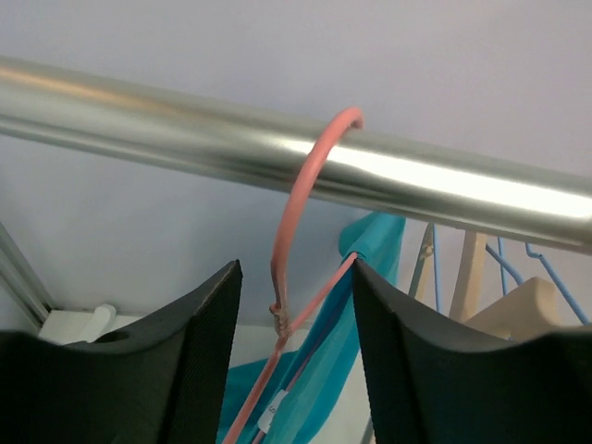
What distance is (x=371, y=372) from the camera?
0.353 ft

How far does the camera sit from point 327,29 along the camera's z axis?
0.985 ft

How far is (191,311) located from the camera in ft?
0.301

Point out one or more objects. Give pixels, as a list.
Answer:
- rail (186,139)
- pink hanger (296,213)

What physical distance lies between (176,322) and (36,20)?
0.339m

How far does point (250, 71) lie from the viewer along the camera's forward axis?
325 mm

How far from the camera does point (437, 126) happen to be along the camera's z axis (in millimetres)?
362

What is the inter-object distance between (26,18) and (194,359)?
1.155 feet

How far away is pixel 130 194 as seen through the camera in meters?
0.428

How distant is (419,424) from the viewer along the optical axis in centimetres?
7.0

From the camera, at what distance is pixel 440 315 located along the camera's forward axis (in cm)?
9.0

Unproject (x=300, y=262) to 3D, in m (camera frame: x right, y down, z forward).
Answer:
(0.001, 0.054, 0.524)

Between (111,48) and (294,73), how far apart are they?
160 millimetres

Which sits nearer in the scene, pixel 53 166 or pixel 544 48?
pixel 544 48

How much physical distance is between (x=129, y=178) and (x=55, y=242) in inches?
7.14

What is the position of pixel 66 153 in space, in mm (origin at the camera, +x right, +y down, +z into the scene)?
(-250, -77, 384)

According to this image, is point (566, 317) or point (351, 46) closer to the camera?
point (351, 46)

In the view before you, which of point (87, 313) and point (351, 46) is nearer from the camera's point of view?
point (351, 46)
